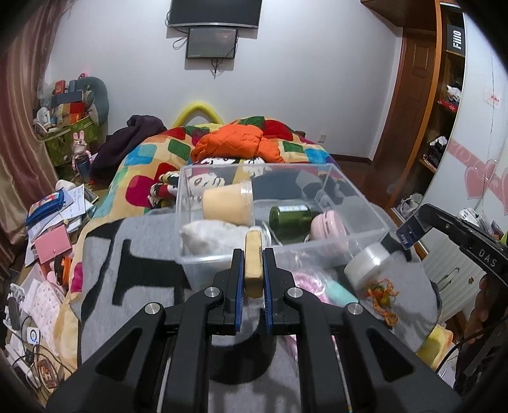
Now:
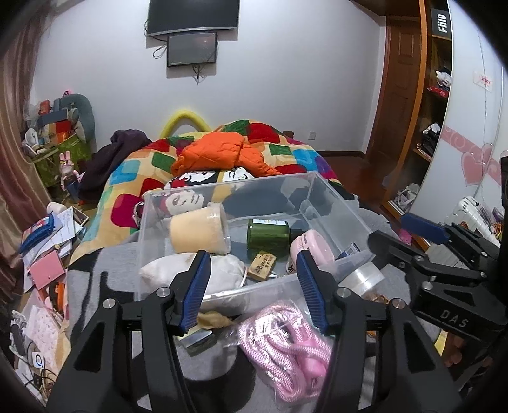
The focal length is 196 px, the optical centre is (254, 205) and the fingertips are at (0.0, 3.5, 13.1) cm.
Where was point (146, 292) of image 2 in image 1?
[185, 250]
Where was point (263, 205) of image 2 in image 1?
[279, 193]
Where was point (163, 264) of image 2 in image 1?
[203, 225]
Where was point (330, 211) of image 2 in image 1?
[343, 202]
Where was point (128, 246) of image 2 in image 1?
[154, 217]
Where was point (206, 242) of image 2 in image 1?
[238, 212]
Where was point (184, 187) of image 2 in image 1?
[207, 170]
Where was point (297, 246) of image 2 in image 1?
[318, 221]
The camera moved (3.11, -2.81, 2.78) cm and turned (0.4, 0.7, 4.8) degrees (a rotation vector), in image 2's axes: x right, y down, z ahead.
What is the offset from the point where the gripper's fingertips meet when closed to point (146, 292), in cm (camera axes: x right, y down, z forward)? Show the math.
Same point in image 1: (185, 250)
Lens distortion: too large to triangulate
Estimated depth ~ 13.7 cm
Right of the camera ~ -9.2 cm
Down from the camera ~ 7.5 cm
From the fingertips = (right, down, depth) - fingertips = (-9.2, 7.5, 13.7) - (0.0, 3.5, 13.1) = (-9.2, 4.0, 0.6) cm
Is that point where the fingertips would close? no
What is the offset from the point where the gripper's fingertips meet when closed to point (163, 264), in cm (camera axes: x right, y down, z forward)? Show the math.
Same point in image 1: (203, 225)
Lens distortion: too large to triangulate
Estimated depth ~ 15.3 cm
Right of the camera ~ -8.0 cm
Down from the camera ~ 5.2 cm
From the fingertips = (right, down, depth) - fingertips = (-8.0, 5.2, 15.3) - (0.0, 3.5, 13.1) = (-8.0, 1.7, 2.2) cm
Is that point where the fingertips would close? no
